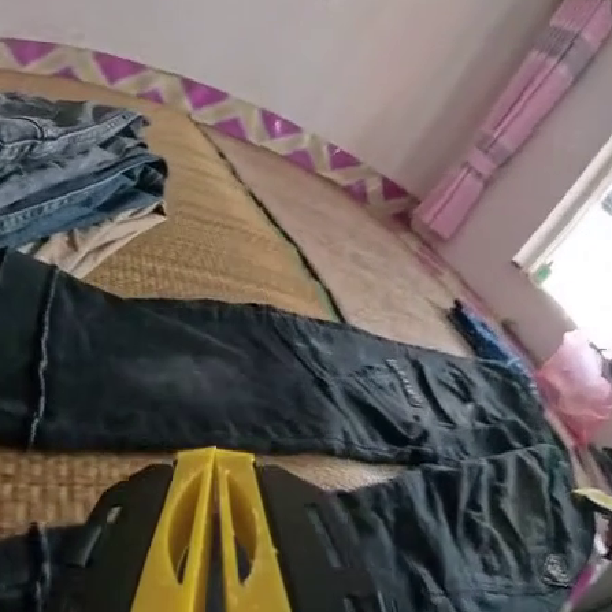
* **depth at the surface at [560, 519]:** 4 feet
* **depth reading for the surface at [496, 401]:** 6 feet
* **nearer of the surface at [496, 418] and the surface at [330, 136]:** the surface at [496, 418]
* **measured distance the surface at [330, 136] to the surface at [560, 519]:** 14 feet
